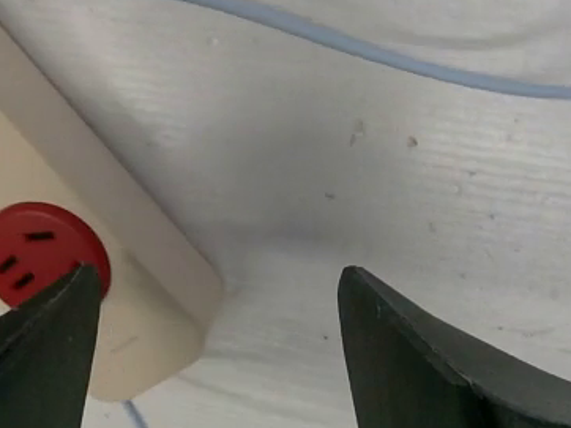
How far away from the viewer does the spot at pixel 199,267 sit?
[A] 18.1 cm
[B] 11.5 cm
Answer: A
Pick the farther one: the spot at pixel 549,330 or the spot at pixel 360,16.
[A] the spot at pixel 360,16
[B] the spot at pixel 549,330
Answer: B
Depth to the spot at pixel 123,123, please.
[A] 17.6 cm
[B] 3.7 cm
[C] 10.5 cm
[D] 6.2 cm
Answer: A
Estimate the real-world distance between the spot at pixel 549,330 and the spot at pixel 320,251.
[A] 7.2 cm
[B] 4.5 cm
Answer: A
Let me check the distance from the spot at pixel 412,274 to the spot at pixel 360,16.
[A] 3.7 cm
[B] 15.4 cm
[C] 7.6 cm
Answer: C
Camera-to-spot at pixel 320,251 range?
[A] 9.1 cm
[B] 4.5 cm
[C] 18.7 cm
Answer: C
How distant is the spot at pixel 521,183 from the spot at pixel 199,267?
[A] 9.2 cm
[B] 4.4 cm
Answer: A
